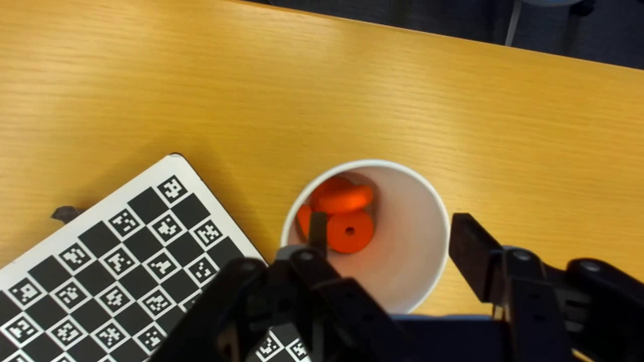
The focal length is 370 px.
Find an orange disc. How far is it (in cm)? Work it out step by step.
Position in the image: (349, 227)
Edge pixels: (346, 213), (353, 252)
Size in pixels = sqrt((353 - 346)^2 + (252 - 213)^2) = 40 px
True size ≈ 3.0 cm
Depth = focal length * true size / size in pixels = 370 * 3.0 / 40 = 27.8 cm
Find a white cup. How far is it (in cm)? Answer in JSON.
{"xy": [396, 267], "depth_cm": 23.1}
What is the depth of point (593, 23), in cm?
130.5
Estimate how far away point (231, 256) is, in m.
0.27
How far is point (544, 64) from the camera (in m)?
0.31
